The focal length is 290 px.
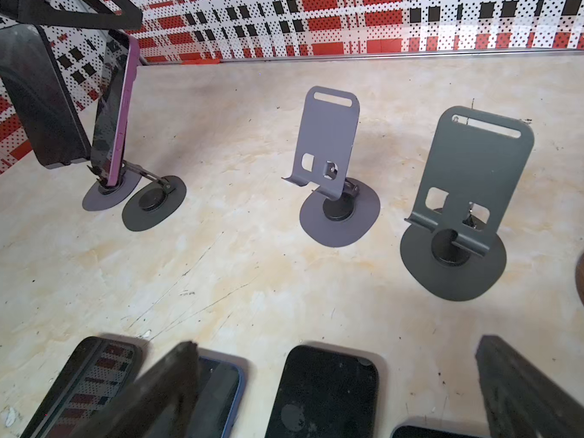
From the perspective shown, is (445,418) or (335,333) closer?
(445,418)

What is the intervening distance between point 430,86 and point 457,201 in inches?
10.28

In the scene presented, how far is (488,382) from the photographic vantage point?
0.08 meters

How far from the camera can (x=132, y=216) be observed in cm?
40.7

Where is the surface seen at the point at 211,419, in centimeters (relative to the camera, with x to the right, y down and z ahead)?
(-5.4, 13.3, 22.8)

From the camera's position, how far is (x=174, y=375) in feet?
0.30

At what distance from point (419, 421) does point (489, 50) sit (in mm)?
495

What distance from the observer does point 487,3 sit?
37.7cm

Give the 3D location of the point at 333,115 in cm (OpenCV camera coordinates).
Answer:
(3.6, -8.2, 23.6)

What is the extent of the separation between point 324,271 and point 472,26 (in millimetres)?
448

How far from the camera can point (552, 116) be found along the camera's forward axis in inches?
10.94

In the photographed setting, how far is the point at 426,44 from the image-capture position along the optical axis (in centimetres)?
45.7

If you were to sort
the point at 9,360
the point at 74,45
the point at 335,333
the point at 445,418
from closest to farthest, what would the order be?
the point at 445,418
the point at 335,333
the point at 9,360
the point at 74,45

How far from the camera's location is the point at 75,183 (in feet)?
1.65

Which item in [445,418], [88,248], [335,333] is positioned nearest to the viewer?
[445,418]

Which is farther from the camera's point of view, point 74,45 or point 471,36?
point 74,45

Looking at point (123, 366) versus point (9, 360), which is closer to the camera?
point (123, 366)

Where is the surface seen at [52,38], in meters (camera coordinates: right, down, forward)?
(-0.492, -0.357, 0.672)

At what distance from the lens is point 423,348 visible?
0.684ft

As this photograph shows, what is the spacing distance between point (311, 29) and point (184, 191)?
15.11 inches

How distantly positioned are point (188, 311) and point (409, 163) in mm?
268

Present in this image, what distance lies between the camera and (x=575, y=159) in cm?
24.1

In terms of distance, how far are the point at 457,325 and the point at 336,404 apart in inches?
4.08
